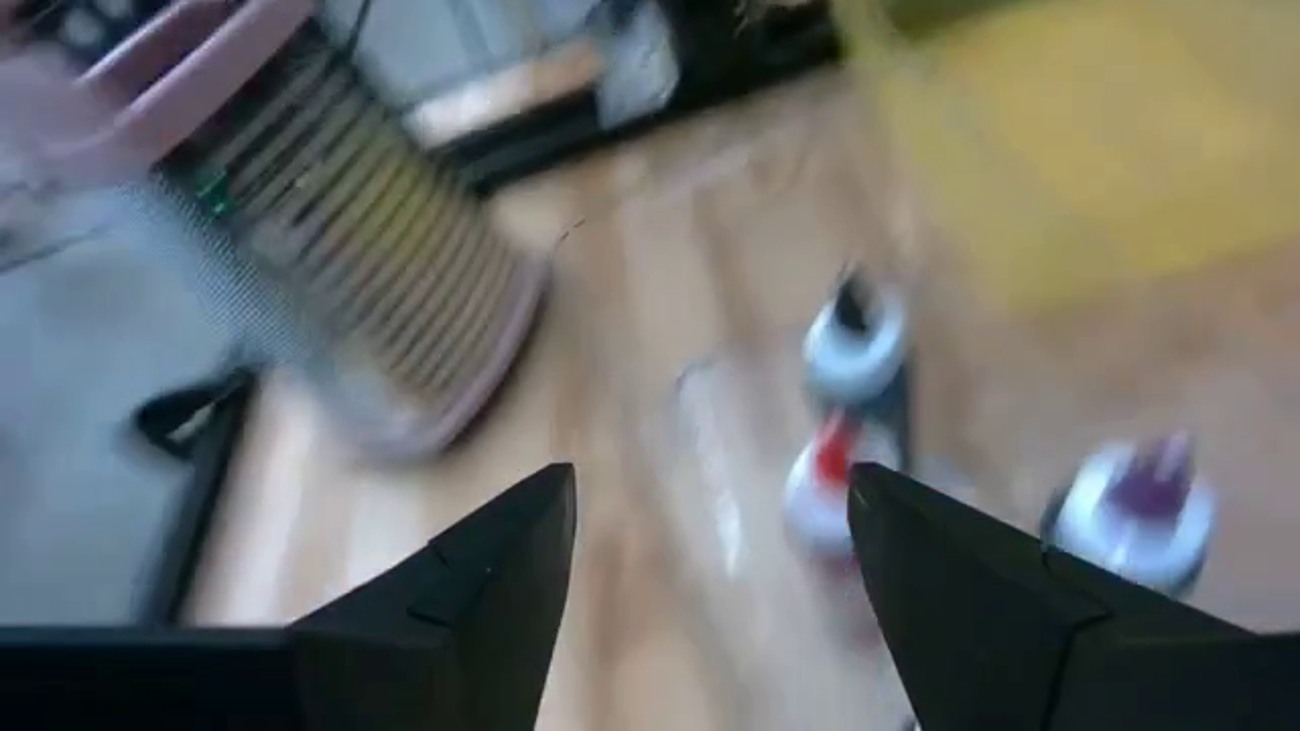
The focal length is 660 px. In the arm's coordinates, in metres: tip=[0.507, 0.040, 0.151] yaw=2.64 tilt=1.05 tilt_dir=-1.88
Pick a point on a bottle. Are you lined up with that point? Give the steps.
Bottle: pixel (1130, 518)
Going straight down, the gripper lands at: (830, 698)
Error right in the picture ≈ 0.079 m
Error up in the picture ≈ 0.010 m
Picture right, in the arm's axes = (cos(yaw), sin(yaw)) = (cos(2.64), sin(2.64)) = (-0.877, 0.481)
Picture up, in the arm's axes = (-sin(yaw), cos(yaw)) = (-0.481, -0.877)
Move = error right × picture right + error up × picture up = 0.079 × (-0.877, 0.481) + 0.010 × (-0.481, -0.877) = (-0.074, 0.029) m
Goal = tip + move = (0.507, 0.040) + (-0.074, 0.029) = (0.433, 0.069) m
Length of the move = √((-0.074)² + 0.029²) = 0.079 m
Lined up (within 0.02 m)? 0.079 ≥ 0.02, so no
